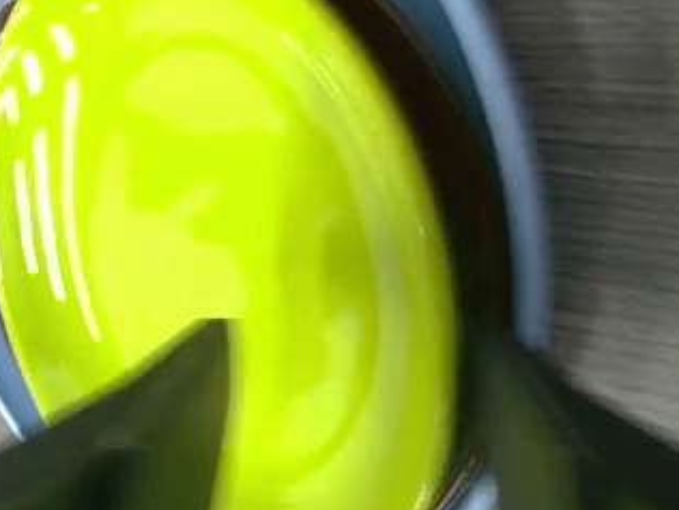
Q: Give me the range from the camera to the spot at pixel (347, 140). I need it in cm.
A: 14.9
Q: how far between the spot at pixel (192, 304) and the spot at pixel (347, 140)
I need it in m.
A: 0.061
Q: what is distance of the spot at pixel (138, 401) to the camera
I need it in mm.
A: 104
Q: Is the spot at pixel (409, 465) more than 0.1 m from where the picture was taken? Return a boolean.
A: true
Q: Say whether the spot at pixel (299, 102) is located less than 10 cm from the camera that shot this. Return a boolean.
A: false
